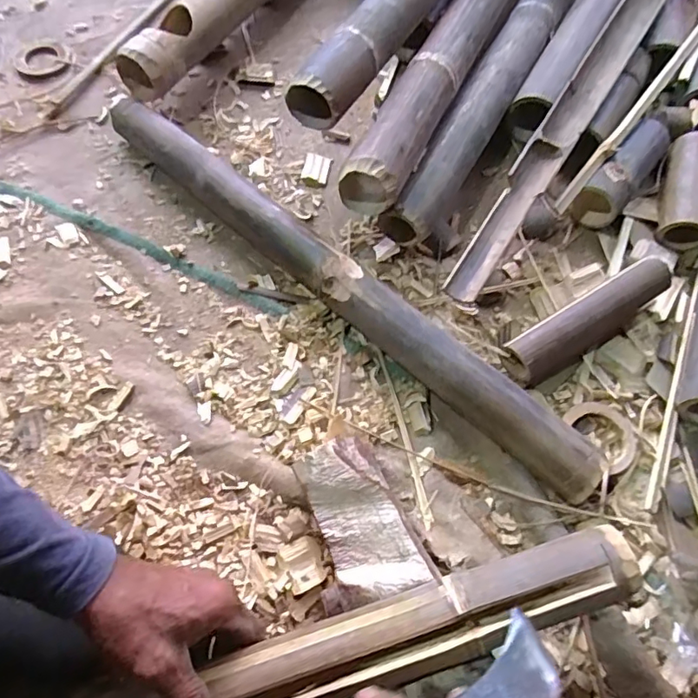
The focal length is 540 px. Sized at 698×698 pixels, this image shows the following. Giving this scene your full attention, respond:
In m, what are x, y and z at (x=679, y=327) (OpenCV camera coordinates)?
(0.359, -0.023, 0.589)

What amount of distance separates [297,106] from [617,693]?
23.89 inches

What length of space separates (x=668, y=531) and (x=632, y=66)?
0.56 m

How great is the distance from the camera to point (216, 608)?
374 millimetres

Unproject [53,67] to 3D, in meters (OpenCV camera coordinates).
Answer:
(-0.386, -0.368, 0.707)

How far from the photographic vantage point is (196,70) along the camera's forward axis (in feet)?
2.36

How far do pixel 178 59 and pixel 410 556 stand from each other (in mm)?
608

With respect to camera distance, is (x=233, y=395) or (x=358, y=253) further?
(x=358, y=253)

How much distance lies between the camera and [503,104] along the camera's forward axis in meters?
0.65

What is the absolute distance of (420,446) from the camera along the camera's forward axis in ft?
1.74

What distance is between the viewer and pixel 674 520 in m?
0.51

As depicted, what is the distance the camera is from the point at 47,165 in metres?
0.65

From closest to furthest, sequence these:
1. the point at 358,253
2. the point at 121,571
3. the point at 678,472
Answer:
the point at 121,571 → the point at 678,472 → the point at 358,253

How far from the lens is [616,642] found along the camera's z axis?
44.8 centimetres

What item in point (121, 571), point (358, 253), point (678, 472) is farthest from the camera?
point (358, 253)

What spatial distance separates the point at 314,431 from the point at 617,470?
293 millimetres

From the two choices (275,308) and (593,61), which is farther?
(593,61)

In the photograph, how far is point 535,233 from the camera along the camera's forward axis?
64.5 centimetres

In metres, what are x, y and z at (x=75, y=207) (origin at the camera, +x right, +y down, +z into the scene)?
(-0.314, -0.162, 0.623)

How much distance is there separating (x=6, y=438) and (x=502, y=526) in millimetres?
471

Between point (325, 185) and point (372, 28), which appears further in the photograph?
point (325, 185)

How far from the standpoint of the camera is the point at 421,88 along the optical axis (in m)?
0.57

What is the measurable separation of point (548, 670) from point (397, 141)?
1.512 ft
